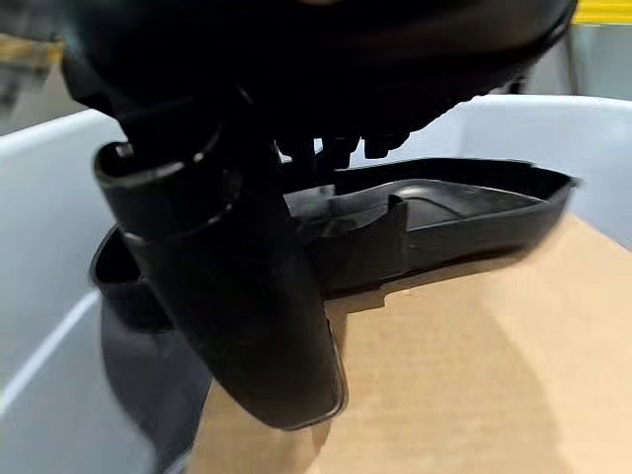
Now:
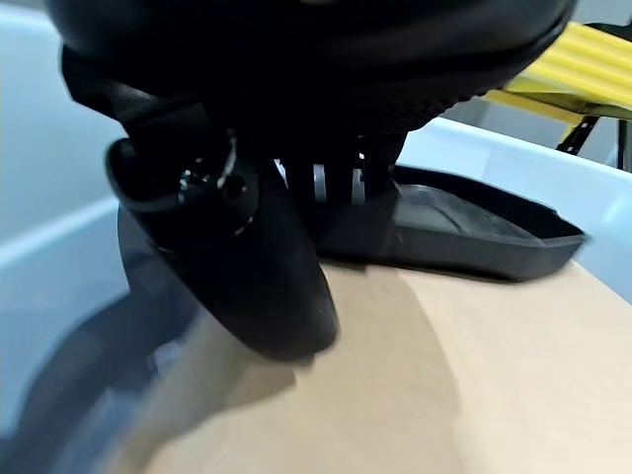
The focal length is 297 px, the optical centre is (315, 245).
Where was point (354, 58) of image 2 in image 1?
on the gripper
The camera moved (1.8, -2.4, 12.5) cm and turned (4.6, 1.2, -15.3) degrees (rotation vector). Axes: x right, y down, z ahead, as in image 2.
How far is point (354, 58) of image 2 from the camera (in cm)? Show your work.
In image 1: it moves with the camera, so can't triangulate
Depth by eye ≈ 4.6 cm
